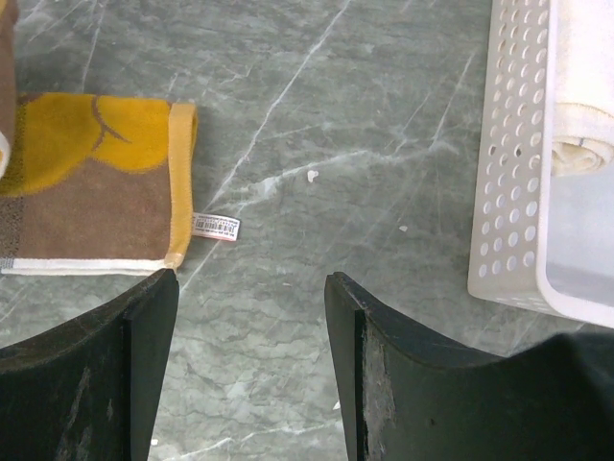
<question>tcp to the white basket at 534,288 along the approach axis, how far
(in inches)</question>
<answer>1.3</answer>
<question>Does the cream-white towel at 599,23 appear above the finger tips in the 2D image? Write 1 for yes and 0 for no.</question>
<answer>1</answer>
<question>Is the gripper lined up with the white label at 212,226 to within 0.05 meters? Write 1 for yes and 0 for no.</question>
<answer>0</answer>
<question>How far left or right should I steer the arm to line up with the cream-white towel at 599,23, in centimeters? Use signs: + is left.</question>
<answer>-22.7</answer>
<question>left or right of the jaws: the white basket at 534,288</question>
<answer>right</answer>
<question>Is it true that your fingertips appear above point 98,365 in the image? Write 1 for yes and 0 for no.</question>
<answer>1</answer>
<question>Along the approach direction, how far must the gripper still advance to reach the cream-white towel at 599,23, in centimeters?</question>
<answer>20.1</answer>
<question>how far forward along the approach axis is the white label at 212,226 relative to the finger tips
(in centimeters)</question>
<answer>10.5</answer>
